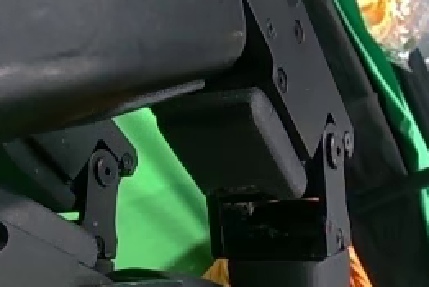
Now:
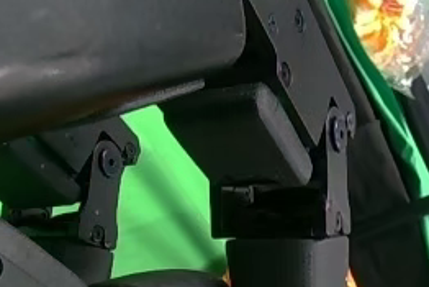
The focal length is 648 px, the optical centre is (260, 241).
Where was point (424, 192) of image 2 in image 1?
[422, 165]
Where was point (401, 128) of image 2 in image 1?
[399, 102]
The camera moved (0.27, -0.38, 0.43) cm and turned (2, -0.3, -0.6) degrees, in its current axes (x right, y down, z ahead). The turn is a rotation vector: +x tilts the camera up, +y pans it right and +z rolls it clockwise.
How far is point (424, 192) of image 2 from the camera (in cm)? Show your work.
Same point in image 1: (422, 165)
Lens distortion: small
Corrected for the turn = (422, 165) rotated by (-2, 0.3, 0.6) degrees = (426, 189)
Disparity in y = 189 − 192 = -3 px, too small to triangulate
Depth by eye ≈ 95.4 cm
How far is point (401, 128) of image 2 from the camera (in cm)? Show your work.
Same point in image 1: (399, 102)
Lens distortion: small
Corrected for the turn = (399, 102) rotated by (-2, 0.3, 0.6) degrees = (403, 127)
Disparity in x = 403 − 401 = 2 px, too small to triangulate
Depth by eye ≈ 91.2 cm
